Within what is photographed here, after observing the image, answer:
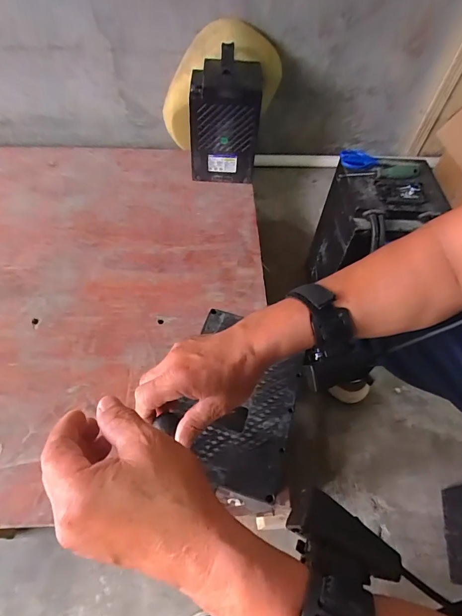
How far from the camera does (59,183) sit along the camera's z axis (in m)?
0.997

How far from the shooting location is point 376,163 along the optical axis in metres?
0.734

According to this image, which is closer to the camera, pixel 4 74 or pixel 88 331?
pixel 88 331

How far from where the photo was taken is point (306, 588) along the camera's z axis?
7.69 inches

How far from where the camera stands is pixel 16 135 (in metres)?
1.149

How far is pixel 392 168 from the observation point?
71.2 cm

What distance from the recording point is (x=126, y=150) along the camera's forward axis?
1098 mm

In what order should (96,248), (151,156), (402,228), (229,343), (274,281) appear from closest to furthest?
(229,343), (402,228), (96,248), (274,281), (151,156)

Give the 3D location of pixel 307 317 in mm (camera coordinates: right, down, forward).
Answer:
(73, 9, 341)

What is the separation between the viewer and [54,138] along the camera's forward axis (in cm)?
118.0

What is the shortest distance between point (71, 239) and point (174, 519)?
833 millimetres

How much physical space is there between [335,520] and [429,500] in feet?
2.025

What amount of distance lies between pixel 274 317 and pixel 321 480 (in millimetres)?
524

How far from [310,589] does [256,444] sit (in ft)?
1.026

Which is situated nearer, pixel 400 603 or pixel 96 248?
pixel 400 603

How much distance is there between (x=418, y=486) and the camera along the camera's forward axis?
72.3cm

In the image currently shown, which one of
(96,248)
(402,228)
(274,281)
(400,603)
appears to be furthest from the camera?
(274,281)

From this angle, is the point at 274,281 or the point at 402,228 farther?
the point at 274,281

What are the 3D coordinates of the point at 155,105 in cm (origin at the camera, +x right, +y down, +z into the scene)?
(-22.9, -61.4, 108.3)

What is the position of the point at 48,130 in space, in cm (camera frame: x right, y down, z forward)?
(-58.7, -57.1, 115.2)

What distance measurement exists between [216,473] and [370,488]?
40.8 cm

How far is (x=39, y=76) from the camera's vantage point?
102.2cm

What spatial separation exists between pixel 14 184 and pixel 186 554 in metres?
1.101
